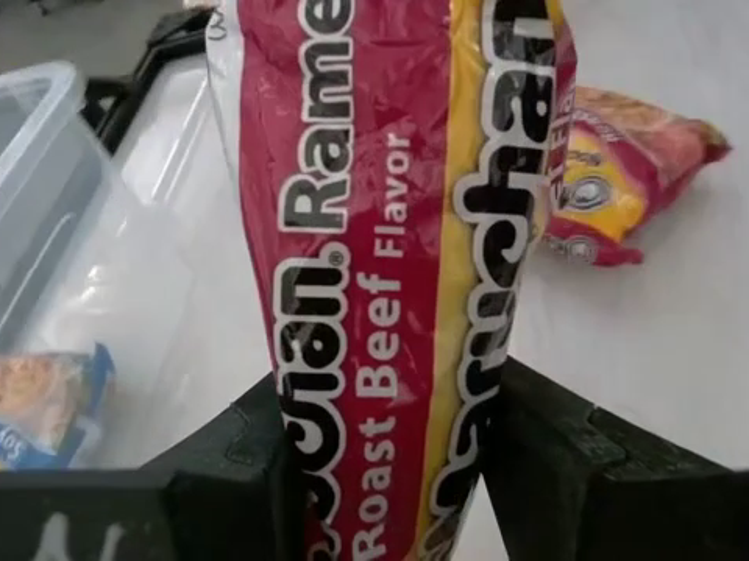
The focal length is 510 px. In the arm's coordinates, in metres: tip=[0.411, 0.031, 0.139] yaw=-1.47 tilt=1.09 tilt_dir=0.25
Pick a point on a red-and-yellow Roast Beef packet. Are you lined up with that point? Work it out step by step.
Red-and-yellow Roast Beef packet: pixel (390, 264)
Spot straight below the gripper: (401, 373)
Gap right in the image ≈ 0.008 m, ignoring height (the point only appears left of the landing spot because of the viewpoint)
Gap up in the image ≈ -0.012 m, ignoring height (the point only appears above the landing spot because of the viewpoint)
Image right, in the arm's axes = (cos(yaw), sin(yaw)) = (cos(-1.47), sin(-1.47)) = (0.101, -0.995)
Image up, in the arm's axes = (-sin(yaw), cos(yaw)) = (0.995, 0.101)
Move = gap right × image right + gap up × image up = 0.008 × (0.101, -0.995) + (-0.012) × (0.995, 0.101) = (-0.011, -0.009) m
Goal = tip + move = (0.411, 0.031) + (-0.011, -0.009) = (0.400, 0.022) m
Length of the move = √((-0.011)² + (-0.009)²) = 0.014 m
Lined up (within 0.02 m)? 0.014 < 0.02, so yes
